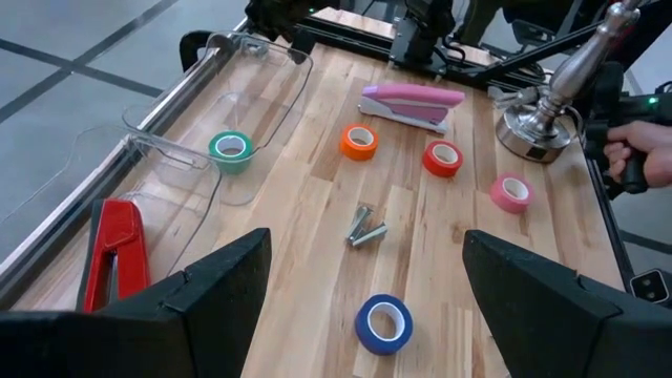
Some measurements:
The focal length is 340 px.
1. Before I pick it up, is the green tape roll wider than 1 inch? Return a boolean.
true
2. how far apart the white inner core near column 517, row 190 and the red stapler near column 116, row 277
22.1 inches
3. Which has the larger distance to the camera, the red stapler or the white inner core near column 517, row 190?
The white inner core.
